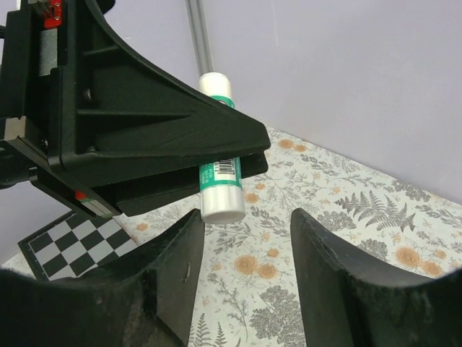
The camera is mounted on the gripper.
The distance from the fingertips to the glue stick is 22 millimetres.
